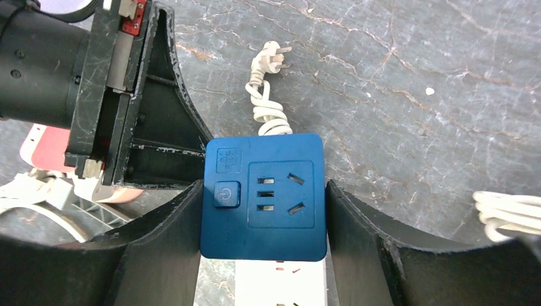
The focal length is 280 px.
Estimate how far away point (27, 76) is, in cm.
12.5
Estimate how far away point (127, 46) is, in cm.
13.9
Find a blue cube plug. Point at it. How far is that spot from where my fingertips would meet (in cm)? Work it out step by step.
Where the fingertips would meet: at (266, 184), depth ≈ 15.0 cm
Blue cube plug: at (263, 224), depth ≈ 12.5 cm
Forward = object depth - fingertip depth = 12.5 - 15.0 = -2.5 cm
Right of the fingertips ≈ -0.1 cm
Down from the fingertips ≈ 1.5 cm
Total distance = √(forward² + right² + down²) = √((-2.5)² + (-0.1)² + 1.5²) = 2.9 cm
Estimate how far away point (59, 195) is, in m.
0.323
